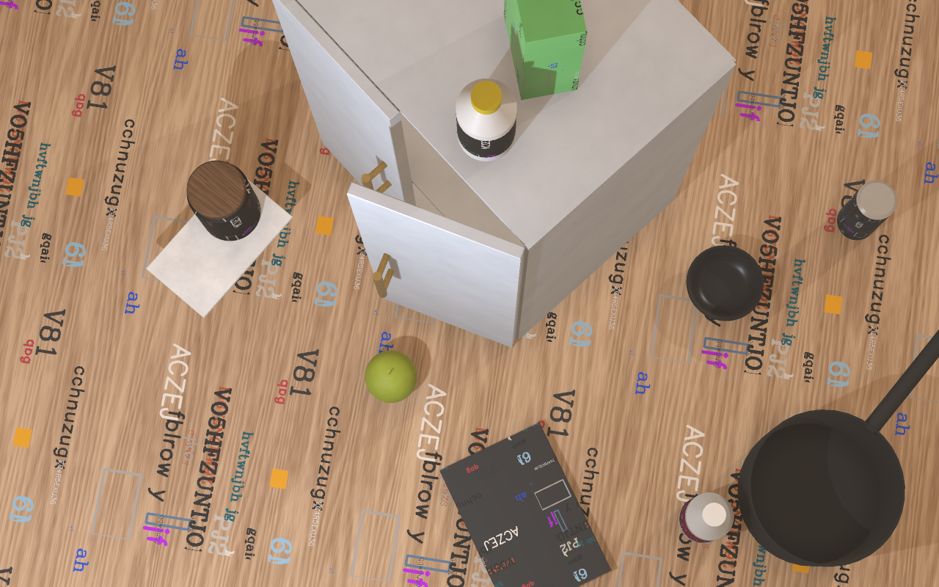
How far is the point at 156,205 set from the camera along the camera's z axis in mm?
2355

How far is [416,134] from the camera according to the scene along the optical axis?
80.93 inches

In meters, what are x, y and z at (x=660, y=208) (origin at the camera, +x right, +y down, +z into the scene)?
(0.260, -0.116, 2.306)

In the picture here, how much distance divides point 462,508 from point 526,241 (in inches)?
25.05

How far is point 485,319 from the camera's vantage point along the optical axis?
216.8 centimetres

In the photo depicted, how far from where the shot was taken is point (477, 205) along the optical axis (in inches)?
80.27

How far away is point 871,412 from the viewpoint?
90.27 inches

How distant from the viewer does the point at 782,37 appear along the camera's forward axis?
2.391 meters

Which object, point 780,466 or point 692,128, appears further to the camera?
point 780,466

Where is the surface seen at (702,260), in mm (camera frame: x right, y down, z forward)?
(319, -46, 2315)

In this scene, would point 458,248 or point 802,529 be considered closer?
point 458,248

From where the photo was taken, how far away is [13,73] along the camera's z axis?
2392mm

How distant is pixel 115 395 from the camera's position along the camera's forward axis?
2307 millimetres

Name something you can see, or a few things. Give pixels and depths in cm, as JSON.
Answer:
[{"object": "bottle", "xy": [486, 119], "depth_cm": 163.7}]

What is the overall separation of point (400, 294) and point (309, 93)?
0.302 metres

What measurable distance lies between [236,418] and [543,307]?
44.7cm

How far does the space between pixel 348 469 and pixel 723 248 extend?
592 mm
